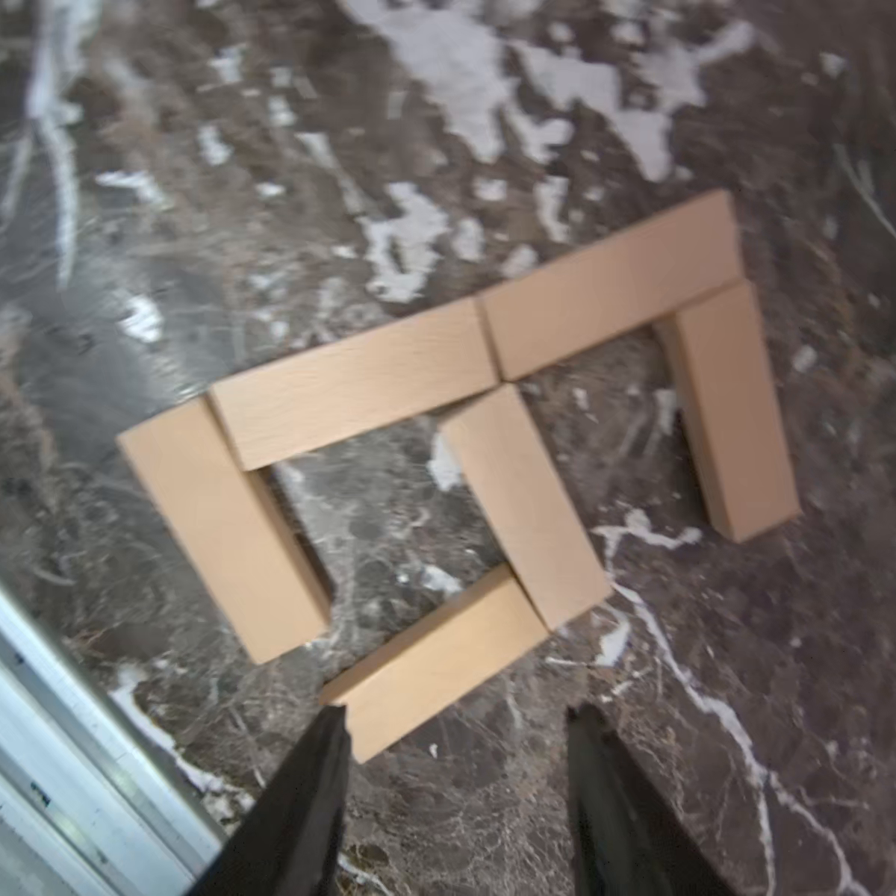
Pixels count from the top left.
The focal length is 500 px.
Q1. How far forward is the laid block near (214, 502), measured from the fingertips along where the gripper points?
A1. 81 millimeters forward.

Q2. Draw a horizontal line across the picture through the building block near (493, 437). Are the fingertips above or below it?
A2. In the picture, the fingertips are below the building block near (493, 437).

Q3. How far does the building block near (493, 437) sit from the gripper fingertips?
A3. About 98 millimeters from the building block near (493, 437).

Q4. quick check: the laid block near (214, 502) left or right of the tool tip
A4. From what I can see, left.

